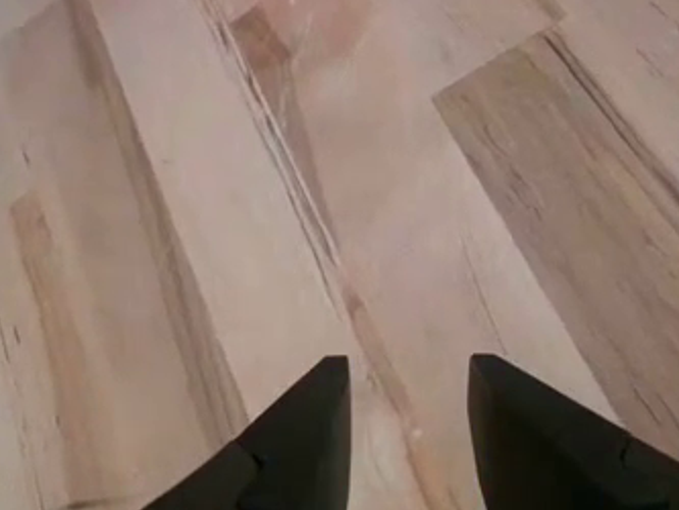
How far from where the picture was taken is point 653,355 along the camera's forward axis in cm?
15.7

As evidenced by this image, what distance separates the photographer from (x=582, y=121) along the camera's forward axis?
0.18 meters

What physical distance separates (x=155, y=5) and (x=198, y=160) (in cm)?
6.5

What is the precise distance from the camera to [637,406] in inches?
6.12

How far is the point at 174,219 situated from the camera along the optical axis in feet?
0.70

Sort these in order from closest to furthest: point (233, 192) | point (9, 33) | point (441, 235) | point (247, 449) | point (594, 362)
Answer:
point (247, 449) < point (594, 362) < point (441, 235) < point (233, 192) < point (9, 33)

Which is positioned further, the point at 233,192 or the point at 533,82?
the point at 233,192

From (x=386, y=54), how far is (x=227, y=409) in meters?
0.12

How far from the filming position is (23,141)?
24.4 cm

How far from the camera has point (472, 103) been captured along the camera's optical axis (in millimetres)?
188

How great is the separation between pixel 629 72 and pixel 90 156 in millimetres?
173

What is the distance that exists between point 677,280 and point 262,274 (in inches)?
4.42

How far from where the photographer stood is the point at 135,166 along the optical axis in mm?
224

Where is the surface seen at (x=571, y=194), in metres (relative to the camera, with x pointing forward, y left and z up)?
(0.172, -0.061, 0.016)

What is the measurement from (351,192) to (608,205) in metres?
0.07

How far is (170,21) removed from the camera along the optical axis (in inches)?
9.18

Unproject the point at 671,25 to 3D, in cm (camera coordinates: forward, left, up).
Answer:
(17.3, -8.8, 6.1)

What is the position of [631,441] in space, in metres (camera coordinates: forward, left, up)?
(0.073, -0.033, -0.021)

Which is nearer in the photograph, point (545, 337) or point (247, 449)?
point (247, 449)

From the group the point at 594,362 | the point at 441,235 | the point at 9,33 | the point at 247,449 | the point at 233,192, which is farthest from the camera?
the point at 9,33

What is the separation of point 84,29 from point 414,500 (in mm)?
200

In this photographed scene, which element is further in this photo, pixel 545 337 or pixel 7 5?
pixel 7 5

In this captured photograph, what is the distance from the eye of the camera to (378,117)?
0.646ft
